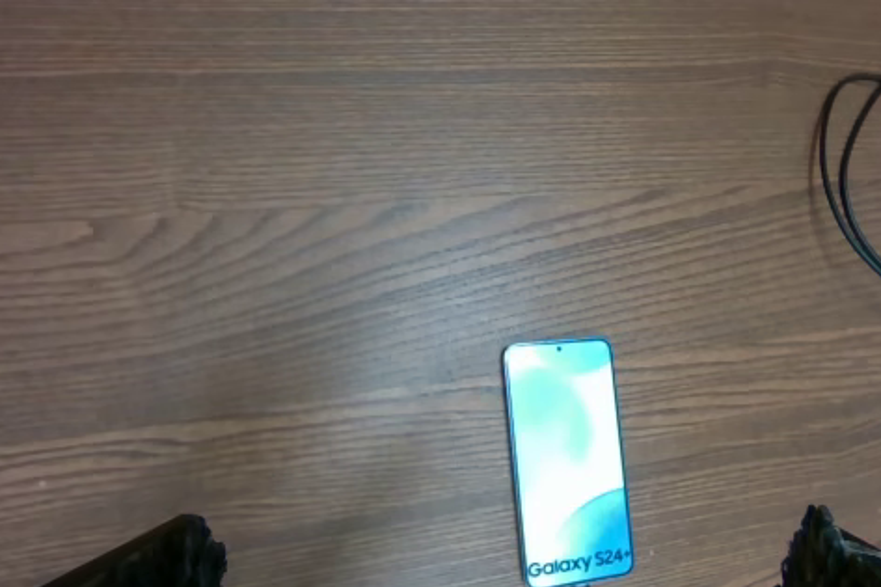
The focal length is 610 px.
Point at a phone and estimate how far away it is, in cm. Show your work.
Pixel: (561, 397)
Edge pixels: (557, 342), (579, 581)
Size in the image = √((579 − 557)² + (581 − 342)²) = 240 px
Physical size ≈ 15.5 cm
Distance = focal length × physical size ÷ size in the image = 610 × 15.5 ÷ 240 = 39.4 cm
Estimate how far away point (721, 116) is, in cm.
46.5
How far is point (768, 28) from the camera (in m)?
0.485
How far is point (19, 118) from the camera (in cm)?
34.4
